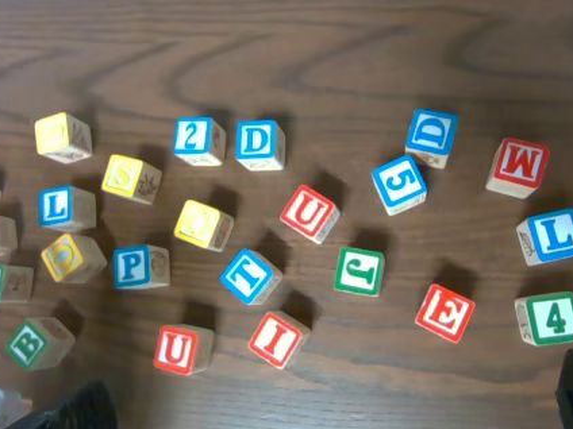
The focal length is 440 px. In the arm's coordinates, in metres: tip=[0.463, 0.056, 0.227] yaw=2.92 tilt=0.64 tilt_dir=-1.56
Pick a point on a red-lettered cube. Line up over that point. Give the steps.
Red-lettered cube: at (443, 316)
Spot straight below the gripper: (377, 350)
Error right in the picture ≈ 0.045 m
Error up in the picture ≈ 0.023 m
Picture right, in the arm's axes = (cos(yaw), sin(yaw)) = (cos(2.92), sin(2.92)) = (-0.976, 0.220)
Picture up, in the arm's axes = (-sin(yaw), cos(yaw)) = (-0.220, -0.976)
Move = error right × picture right + error up × picture up = 0.045 × (-0.976, 0.220) + 0.023 × (-0.220, -0.976) = (-0.049, -0.013) m
Goal = tip + move = (0.463, 0.056) + (-0.049, -0.013) = (0.414, 0.043) m
Length of the move = √((-0.049)² + (-0.013)²) = 0.051 m
Lined up before moving (within 0.02 m)? 0.051 ≥ 0.02, so no
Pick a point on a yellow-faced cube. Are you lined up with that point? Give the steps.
Yellow-faced cube: at (204, 227)
Spot straight below the gripper: (377, 350)
Error right in the picture ≈ -0.125 m
Error up in the picture ≈ 0.089 m
Picture right, in the arm's axes = (cos(yaw), sin(yaw)) = (cos(2.92), sin(2.92)) = (-0.976, 0.220)
Picture up, in the arm's axes = (-sin(yaw), cos(yaw)) = (-0.220, -0.976)
Move = error right × picture right + error up × picture up = -0.125 × (-0.976, 0.220) + 0.089 × (-0.220, -0.976) = (0.102, -0.114) m
Goal = tip + move = (0.463, 0.056) + (0.102, -0.114) = (0.565, -0.058) m
Length of the move = √(0.102² + (-0.114)²) = 0.153 m
Lined up (within 0.02 m)? 0.153 ≥ 0.02, so no
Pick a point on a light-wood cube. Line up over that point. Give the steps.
Light-wood cube: at (62, 134)
Spot straight below the gripper: (377, 350)
Error right in the picture ≈ -0.254 m
Error up in the picture ≈ 0.172 m
Picture right, in the arm's axes = (cos(yaw), sin(yaw)) = (cos(2.92), sin(2.92)) = (-0.976, 0.220)
Picture up, in the arm's axes = (-sin(yaw), cos(yaw)) = (-0.220, -0.976)
Move = error right × picture right + error up × picture up = -0.254 × (-0.976, 0.220) + 0.172 × (-0.220, -0.976) = (0.210, -0.224) m
Goal = tip + move = (0.463, 0.056) + (0.210, -0.224) = (0.673, -0.168) m
Length of the move = √(0.210² + (-0.224)²) = 0.307 m
Lined up before moving (within 0.02 m)? 0.307 ≥ 0.02, so no
